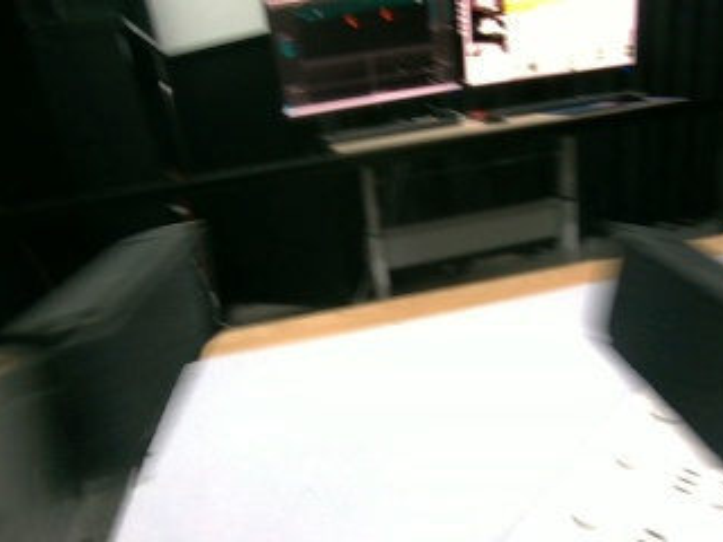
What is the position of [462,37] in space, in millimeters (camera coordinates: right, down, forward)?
(357, -831, 1735)

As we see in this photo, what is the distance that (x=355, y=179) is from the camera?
208.5 centimetres

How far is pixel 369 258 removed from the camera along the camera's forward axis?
2114 mm

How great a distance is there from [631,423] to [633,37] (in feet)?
6.395

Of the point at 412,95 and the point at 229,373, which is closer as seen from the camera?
the point at 229,373

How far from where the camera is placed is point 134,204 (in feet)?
3.524

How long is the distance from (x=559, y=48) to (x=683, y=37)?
90.2 centimetres

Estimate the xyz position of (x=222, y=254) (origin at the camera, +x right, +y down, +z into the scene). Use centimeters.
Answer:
(-62.9, -7.6, 223.0)

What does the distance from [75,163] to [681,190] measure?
2.583 meters

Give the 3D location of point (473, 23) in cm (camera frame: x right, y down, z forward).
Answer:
(39.5, -87.3, 172.1)

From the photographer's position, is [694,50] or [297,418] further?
[694,50]

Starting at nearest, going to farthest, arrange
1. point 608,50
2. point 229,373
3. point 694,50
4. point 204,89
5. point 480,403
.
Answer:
point 480,403
point 229,373
point 608,50
point 204,89
point 694,50

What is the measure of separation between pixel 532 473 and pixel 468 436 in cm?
4.5

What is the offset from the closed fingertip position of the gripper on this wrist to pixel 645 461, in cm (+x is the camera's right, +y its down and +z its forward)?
(11.8, 8.5, 10.8)

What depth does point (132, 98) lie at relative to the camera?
1.386 meters

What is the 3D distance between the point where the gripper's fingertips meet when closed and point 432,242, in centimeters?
191.9

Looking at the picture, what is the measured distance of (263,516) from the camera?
26.4 cm

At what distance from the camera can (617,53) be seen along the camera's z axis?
5.780ft

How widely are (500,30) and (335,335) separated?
1644 millimetres

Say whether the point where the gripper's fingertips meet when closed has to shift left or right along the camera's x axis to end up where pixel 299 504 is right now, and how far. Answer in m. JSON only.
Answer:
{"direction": "left", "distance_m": 0.045}

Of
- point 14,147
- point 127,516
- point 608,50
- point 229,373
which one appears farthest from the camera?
point 608,50

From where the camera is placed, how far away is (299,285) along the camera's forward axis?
225.9cm

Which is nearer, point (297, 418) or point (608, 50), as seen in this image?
point (297, 418)

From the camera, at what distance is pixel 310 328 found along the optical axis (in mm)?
536

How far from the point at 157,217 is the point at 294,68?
2.222 feet

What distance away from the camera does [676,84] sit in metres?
2.268

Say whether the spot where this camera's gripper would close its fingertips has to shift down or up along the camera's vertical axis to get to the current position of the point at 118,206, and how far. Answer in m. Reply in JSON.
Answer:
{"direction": "up", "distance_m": 0.143}
